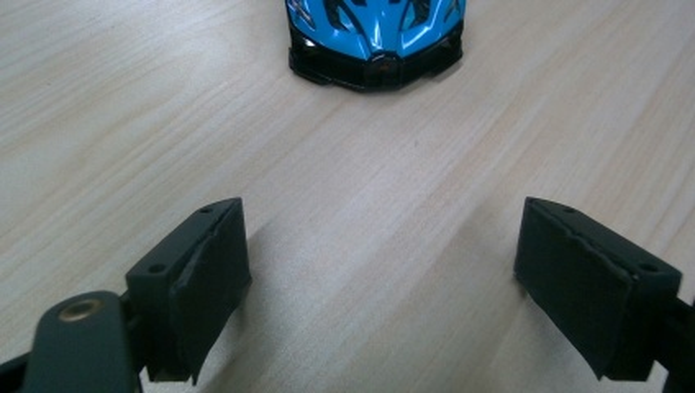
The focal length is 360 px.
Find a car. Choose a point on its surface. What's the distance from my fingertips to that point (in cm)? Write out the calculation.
Where the fingertips would meet: pixel (378, 220), depth: about 11.4 cm
Car: pixel (369, 45), depth: about 12.4 cm
Ahead = object depth - fingertip depth = 12.4 - 11.4 = 1.0 cm
Right of the fingertips: about -0.2 cm
Down from the fingertips: about -6.1 cm
Distance = sqrt(ahead^2 + right^2 + down^2) = sqrt(1.0^2 + (-0.2)^2 + (-6.1)^2) = 6.2 cm
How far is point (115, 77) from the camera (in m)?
0.138
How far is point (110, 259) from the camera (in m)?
0.107
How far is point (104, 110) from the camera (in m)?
0.131
